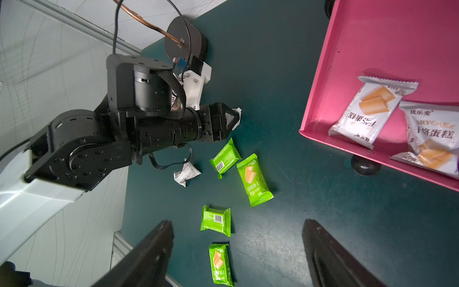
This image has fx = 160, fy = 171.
Expressed in the hand's own frame, the displacement to the pink drawer located at 320,74 is 11.5 cm right, 6.5 cm up and 16.8 cm forward.
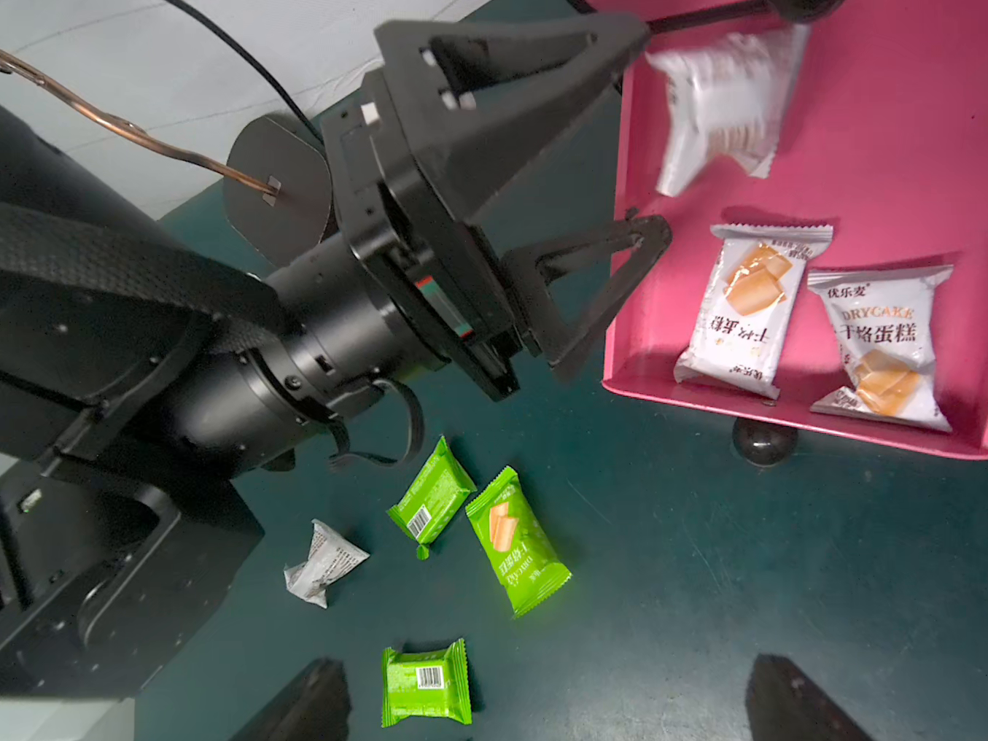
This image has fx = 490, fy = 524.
Expressed in the hand's own frame, the displacement to the pink plastic drawer located at 922,138 is 16.4 cm right, 9.3 cm up and 17.5 cm forward.
